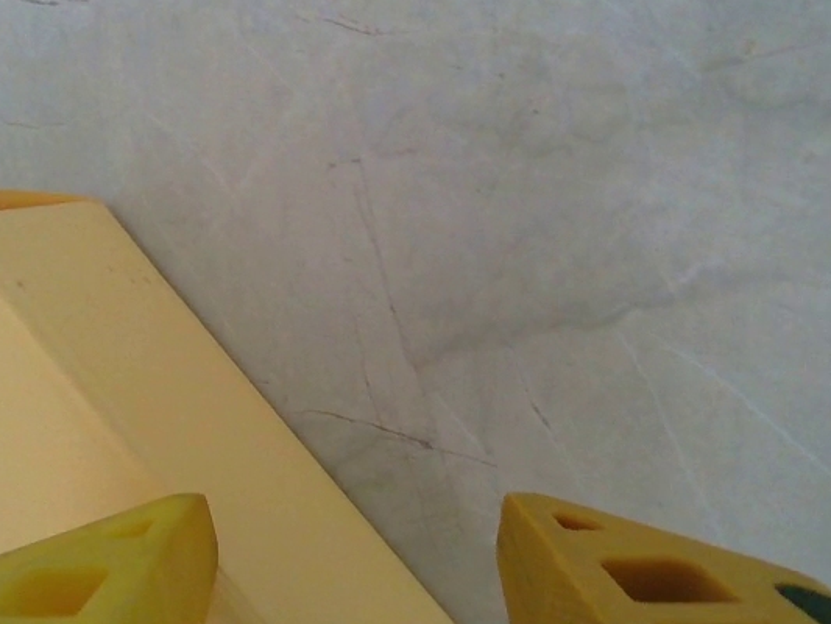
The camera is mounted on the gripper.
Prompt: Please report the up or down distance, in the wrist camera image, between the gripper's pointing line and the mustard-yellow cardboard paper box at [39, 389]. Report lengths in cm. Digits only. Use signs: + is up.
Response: +1.5

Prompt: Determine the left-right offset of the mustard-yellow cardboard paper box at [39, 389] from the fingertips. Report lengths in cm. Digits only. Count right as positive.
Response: -5.1

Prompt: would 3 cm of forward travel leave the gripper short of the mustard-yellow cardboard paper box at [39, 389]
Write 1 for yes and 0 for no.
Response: 0

